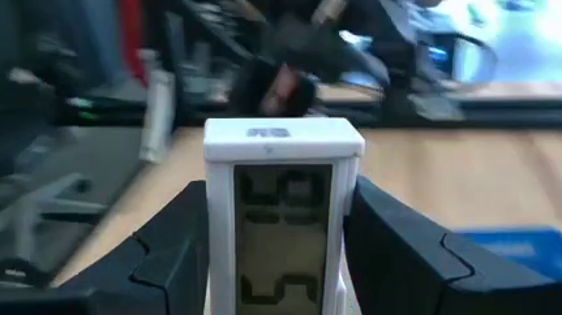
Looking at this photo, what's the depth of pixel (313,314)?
0.114 meters

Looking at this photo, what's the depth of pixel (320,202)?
0.101 meters

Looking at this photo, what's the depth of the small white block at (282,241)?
0.105 meters

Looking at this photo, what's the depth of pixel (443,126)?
0.653 meters

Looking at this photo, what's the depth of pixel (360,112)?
0.688 meters

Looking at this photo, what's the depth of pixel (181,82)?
0.698 meters

